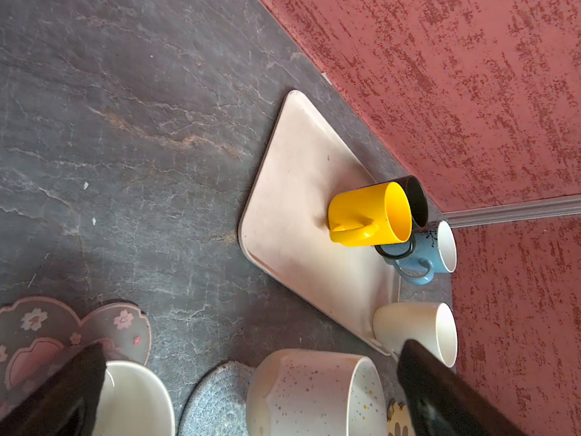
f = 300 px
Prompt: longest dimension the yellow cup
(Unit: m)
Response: about 0.122 m

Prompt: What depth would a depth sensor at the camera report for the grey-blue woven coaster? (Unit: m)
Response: about 0.281 m

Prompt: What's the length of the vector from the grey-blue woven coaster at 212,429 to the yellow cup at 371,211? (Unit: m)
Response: about 0.301 m

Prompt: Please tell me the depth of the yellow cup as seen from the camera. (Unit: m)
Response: about 0.411 m

